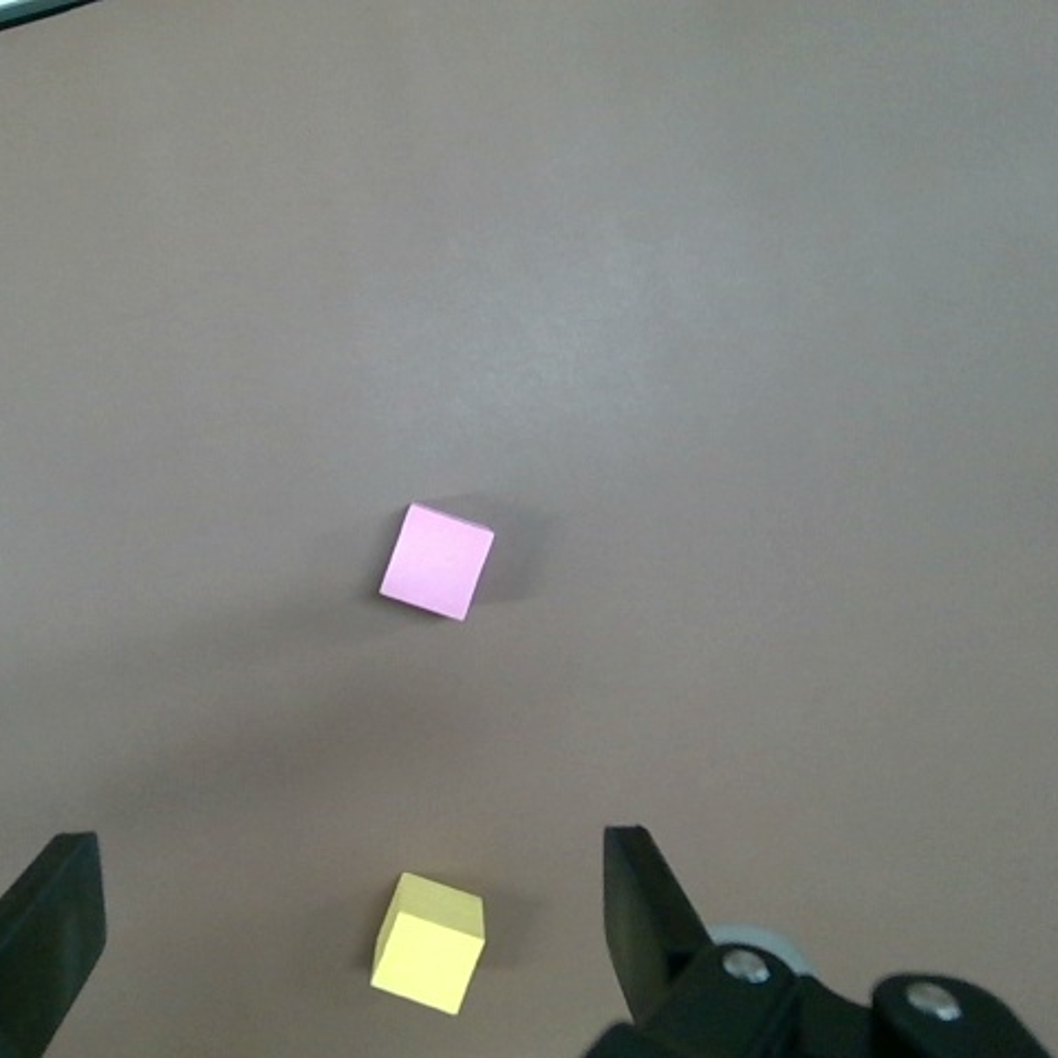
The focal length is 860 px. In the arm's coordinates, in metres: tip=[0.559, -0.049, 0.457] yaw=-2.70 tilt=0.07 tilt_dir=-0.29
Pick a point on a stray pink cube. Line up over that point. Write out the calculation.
Stray pink cube: at (439, 563)
Going straight down, the gripper lands at: (419, 578)
Gap right in the picture ≈ 0.014 m
Gap up in the picture ≈ 0.010 m
Picture right, in the arm's axes = (cos(yaw), sin(yaw)) = (cos(-2.70), sin(-2.70)) = (-0.904, -0.427)
Picture up, in the arm's axes = (-sin(yaw), cos(yaw)) = (0.427, -0.904)
Move = gap right · picture right + gap up · picture up = 0.014 · (-0.904, -0.427) + 0.010 · (0.427, -0.904) = (-0.008, -0.015) m
New position = tip + move = (0.559, -0.049) + (-0.008, -0.015) = (0.551, -0.064) m
Length of the move = √((-0.008)² + (-0.015)²) = 0.017 m
Lined up before the move (within 0.02 m)? 0.017 < 0.02, so yes
